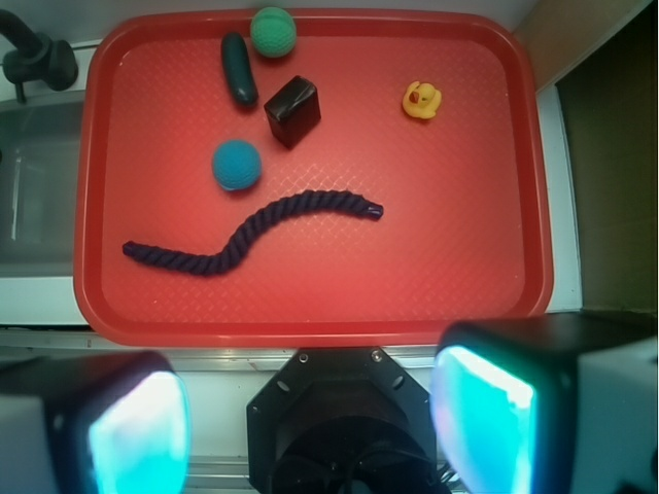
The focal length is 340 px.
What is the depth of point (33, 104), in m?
0.303
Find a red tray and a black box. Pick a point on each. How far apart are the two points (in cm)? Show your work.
Red tray: at (463, 206), depth ≈ 30.0 cm
Black box: at (293, 109), depth ≈ 26.2 cm
Offset in the image plane ≈ 16.5 cm
Depth offset = 30.0 - 26.2 = 3.8 cm
Straight-line distance = sqrt(offset in the image plane^2 + depth offset^2) = sqrt(16.5^2 + 3.8^2) = 16.9 cm
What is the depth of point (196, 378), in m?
0.285
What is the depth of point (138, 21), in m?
0.300
